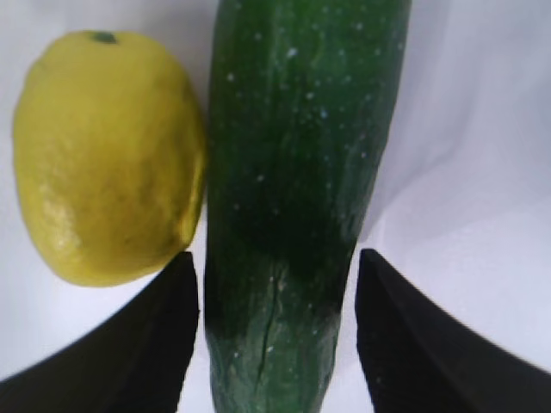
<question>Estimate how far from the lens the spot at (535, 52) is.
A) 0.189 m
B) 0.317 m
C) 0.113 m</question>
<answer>C</answer>
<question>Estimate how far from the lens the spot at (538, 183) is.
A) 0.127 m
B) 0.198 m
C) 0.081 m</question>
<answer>A</answer>
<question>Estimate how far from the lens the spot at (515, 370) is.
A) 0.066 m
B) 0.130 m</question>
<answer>A</answer>
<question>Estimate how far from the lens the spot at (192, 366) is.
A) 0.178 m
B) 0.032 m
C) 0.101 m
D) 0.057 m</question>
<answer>A</answer>
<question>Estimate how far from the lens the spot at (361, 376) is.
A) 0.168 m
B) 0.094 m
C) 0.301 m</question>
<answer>A</answer>
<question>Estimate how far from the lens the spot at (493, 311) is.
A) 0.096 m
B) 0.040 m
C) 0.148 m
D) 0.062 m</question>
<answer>C</answer>
